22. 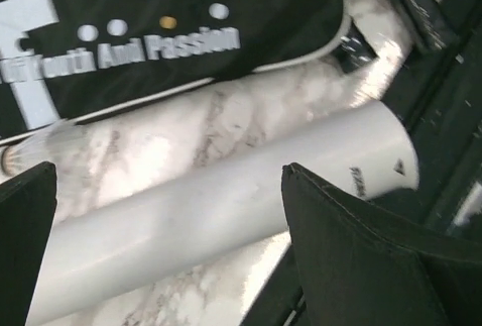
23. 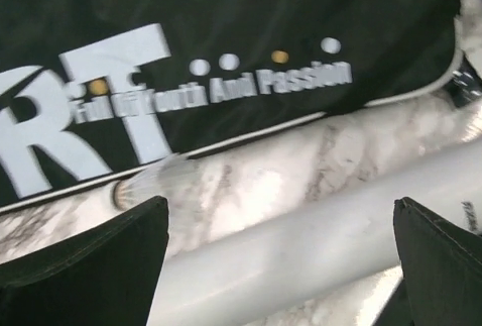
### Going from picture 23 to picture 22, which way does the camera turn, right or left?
Right.

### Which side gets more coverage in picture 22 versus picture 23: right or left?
Right.

